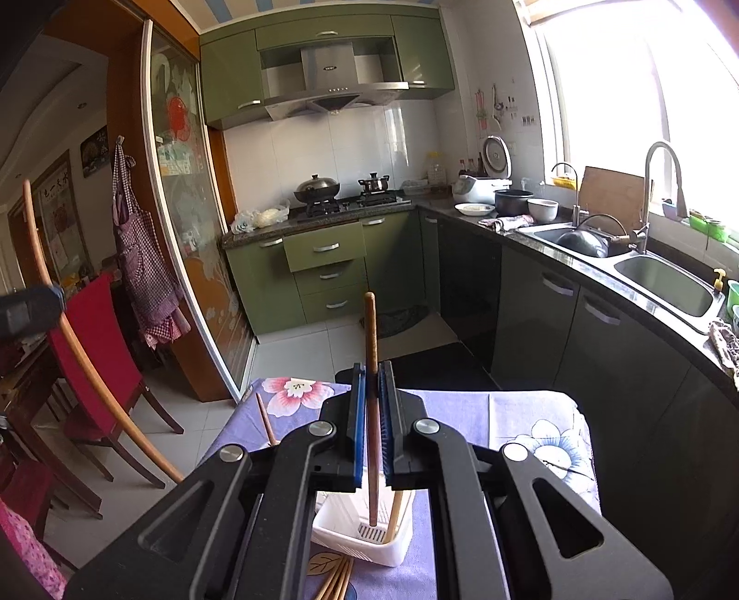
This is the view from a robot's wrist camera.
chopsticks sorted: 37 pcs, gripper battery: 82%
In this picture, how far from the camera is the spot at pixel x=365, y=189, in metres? 1.89
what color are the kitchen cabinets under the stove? The cabinets under the stove are green.
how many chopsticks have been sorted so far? 37 pcs
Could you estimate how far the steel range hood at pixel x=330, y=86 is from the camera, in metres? 1.48
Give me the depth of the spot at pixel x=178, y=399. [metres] 1.50
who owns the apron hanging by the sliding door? I can't tell who owns the apron from a photo.
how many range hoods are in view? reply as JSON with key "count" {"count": 1}
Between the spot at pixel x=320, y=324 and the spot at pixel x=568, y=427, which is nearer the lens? spot at pixel x=568, y=427
